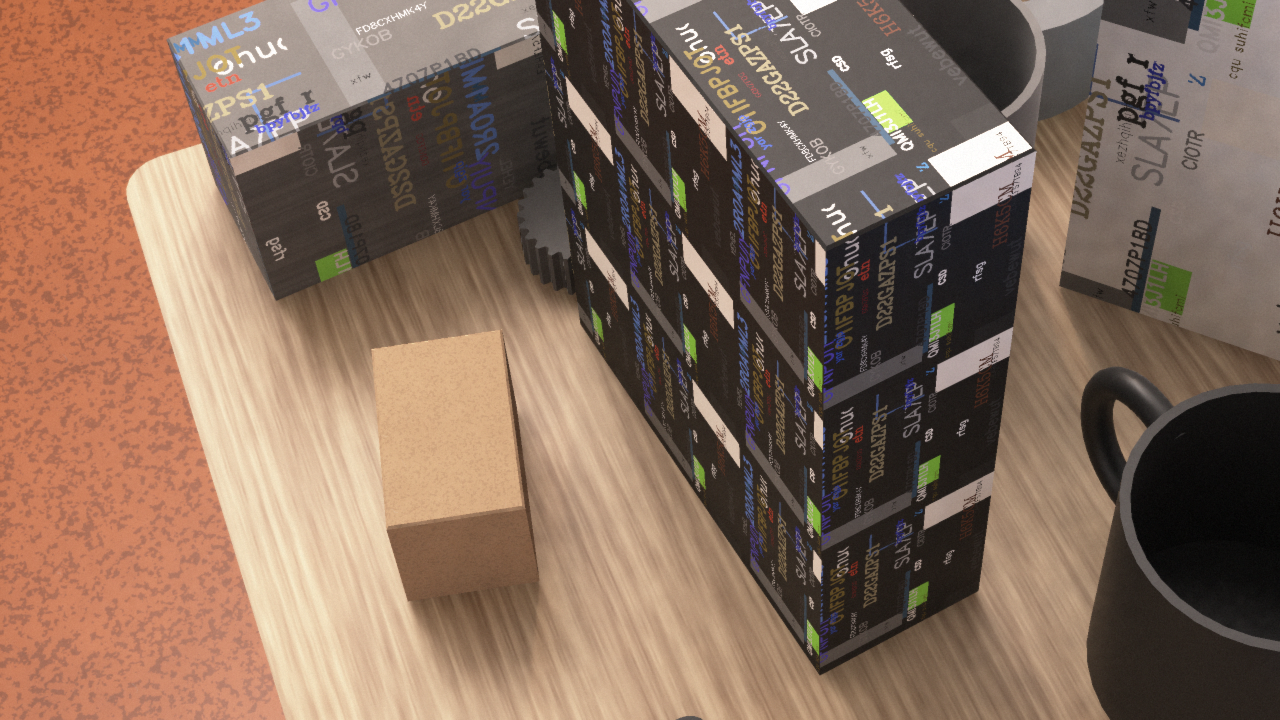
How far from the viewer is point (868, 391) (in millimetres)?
550

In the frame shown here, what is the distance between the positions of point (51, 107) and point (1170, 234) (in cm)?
129.4

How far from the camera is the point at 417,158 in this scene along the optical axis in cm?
74.3

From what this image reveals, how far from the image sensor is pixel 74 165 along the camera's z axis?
5.758ft

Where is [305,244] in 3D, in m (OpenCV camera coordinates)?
(-0.117, -0.040, 0.748)

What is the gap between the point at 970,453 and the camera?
0.605 meters

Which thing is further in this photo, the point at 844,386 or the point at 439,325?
the point at 439,325

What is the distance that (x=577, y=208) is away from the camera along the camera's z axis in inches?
26.84

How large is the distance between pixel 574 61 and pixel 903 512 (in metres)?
0.159

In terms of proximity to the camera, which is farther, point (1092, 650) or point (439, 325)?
point (439, 325)

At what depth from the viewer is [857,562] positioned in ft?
2.029

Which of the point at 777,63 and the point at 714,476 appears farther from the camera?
the point at 714,476

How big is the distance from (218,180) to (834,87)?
0.324 meters

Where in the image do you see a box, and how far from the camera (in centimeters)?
(365, 123), 71.8 centimeters

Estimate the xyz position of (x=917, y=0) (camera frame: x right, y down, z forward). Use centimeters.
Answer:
(9.2, -12.0, 71.5)

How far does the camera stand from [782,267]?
526 mm

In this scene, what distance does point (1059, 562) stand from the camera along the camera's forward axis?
68.1 centimetres

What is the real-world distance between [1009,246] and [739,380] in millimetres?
100
